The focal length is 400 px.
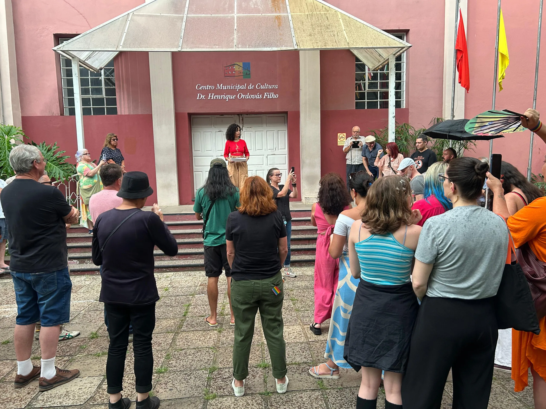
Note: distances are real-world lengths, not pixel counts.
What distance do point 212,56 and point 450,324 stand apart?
9648 mm

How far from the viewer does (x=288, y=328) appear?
4.72 m

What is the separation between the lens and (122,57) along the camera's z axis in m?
10.4

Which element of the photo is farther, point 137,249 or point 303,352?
point 303,352

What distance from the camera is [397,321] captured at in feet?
8.04

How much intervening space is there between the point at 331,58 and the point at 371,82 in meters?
1.34

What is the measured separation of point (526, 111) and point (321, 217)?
1985 mm

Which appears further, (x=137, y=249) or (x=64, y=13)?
(x=64, y=13)

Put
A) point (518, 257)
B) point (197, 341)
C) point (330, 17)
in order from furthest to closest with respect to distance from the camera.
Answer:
point (330, 17)
point (197, 341)
point (518, 257)

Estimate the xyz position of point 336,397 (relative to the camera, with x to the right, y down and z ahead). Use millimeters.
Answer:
(522, 1599, 3344)

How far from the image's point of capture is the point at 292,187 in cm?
671

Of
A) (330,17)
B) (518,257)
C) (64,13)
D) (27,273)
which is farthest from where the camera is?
(64,13)

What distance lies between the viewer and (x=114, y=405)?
3.11 metres

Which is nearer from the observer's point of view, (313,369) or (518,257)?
(518,257)

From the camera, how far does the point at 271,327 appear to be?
3.31 m

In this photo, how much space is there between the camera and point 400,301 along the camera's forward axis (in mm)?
2467

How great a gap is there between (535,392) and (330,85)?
907 cm

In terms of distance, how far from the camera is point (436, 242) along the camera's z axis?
223 centimetres

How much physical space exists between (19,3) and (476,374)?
1239 cm

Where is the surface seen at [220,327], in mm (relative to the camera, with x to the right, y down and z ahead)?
(-622, 1460, 4793)

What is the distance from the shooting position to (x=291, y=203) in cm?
1067

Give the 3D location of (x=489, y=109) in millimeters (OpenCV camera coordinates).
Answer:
(5613, -2478, 10484)

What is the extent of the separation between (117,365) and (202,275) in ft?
13.3
